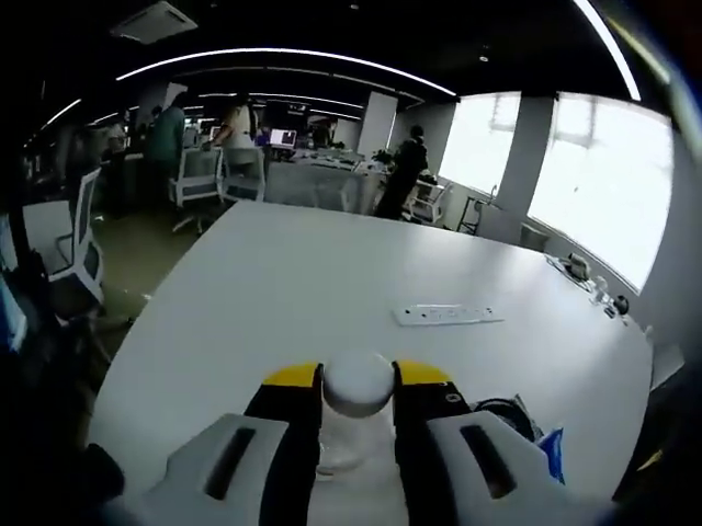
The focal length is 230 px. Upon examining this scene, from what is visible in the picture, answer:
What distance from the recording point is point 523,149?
221.0 cm

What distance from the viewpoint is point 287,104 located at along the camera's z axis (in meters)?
2.540

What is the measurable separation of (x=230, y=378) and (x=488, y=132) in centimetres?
412.7

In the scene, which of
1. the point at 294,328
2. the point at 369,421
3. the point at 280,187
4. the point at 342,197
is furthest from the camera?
the point at 342,197

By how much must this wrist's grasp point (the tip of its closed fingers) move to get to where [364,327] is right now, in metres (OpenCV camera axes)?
(0.014, 0.059, 0.243)

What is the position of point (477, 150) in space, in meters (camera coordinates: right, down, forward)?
(1.987, -1.814, 3.149)

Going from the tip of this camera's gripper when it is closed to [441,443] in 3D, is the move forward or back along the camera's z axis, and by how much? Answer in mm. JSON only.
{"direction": "back", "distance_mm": 76}

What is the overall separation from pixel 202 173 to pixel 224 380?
226.1 centimetres

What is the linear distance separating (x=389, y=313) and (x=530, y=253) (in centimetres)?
120.5

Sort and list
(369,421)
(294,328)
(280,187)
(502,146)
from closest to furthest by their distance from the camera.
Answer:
(369,421), (294,328), (280,187), (502,146)

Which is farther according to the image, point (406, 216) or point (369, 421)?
point (406, 216)

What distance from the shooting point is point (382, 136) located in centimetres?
499.2

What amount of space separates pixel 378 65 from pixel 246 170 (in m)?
3.019

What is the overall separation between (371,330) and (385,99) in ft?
19.445

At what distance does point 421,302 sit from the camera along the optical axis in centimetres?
45.9

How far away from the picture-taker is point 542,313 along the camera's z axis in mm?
513

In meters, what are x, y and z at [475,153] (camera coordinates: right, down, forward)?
(1.961, -1.769, 3.200)

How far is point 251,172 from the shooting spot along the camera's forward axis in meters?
1.943

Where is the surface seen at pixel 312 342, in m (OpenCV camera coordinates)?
(-0.065, 0.118, 0.314)

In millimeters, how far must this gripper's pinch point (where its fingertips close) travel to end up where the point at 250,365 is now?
203

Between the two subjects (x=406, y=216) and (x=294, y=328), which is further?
(x=406, y=216)

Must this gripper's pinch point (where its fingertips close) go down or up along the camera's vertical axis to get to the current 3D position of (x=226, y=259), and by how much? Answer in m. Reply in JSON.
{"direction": "up", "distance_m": 0.053}

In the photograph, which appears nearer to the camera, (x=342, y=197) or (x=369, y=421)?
(x=369, y=421)

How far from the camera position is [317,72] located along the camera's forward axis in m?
3.806

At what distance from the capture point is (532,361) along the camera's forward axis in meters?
0.337

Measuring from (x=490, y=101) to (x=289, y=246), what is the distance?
4.149 metres

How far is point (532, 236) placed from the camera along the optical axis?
1.857 metres
